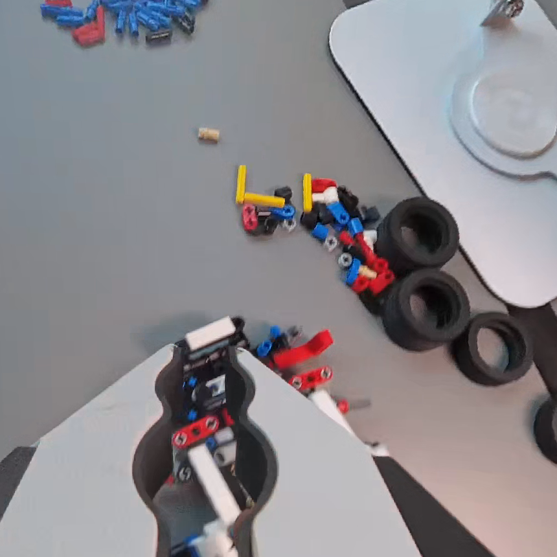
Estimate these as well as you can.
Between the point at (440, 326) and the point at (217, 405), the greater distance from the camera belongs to the point at (440, 326).
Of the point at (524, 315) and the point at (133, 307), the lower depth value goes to the point at (133, 307).
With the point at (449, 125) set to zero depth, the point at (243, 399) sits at -27.3 cm.
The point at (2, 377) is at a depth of 24.1 cm.
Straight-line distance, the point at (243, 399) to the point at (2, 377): 18.5 cm.
